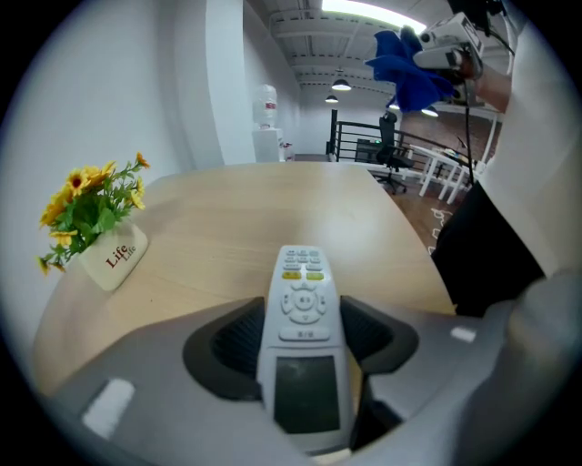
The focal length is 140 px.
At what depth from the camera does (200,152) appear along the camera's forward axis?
0.715 meters

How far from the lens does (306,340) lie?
0.232 feet

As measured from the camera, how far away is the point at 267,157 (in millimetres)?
1360

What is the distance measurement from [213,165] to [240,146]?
278 millimetres

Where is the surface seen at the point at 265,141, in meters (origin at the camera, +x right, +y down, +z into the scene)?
(-0.300, -0.924, 1.248)

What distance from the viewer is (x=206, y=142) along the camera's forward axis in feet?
2.214

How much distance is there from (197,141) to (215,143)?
0.131 metres

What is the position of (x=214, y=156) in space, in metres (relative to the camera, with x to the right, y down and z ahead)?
(-0.511, -0.480, 0.737)

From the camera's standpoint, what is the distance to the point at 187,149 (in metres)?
0.685

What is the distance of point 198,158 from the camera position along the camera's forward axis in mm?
743

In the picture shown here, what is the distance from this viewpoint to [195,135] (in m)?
0.638

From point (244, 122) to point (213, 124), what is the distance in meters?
0.373

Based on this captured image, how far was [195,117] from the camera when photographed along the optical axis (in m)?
0.566

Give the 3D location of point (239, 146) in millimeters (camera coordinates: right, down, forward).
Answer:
(-413, -637, 900)

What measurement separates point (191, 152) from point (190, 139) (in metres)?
0.086

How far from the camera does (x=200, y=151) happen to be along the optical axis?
2.336 ft

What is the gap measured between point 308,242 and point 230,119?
3.430 feet
